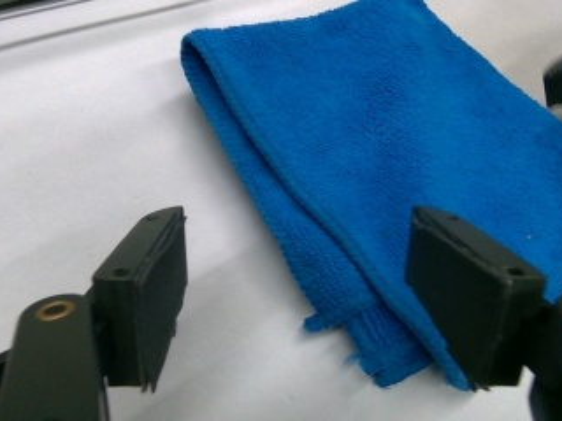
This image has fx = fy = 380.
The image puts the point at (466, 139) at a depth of 175 mm.
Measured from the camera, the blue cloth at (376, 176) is 147 mm away.
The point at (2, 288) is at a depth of 116 mm.
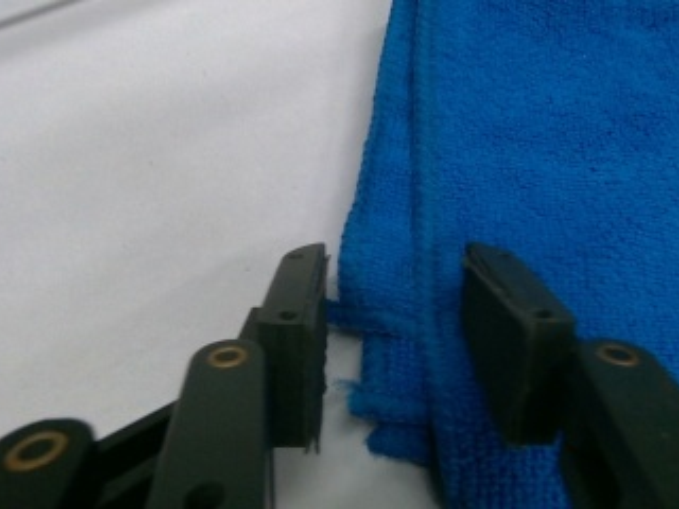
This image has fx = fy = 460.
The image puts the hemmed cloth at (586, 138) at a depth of 134 mm.
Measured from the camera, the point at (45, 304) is 112 mm away.
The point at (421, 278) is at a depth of 100 mm.
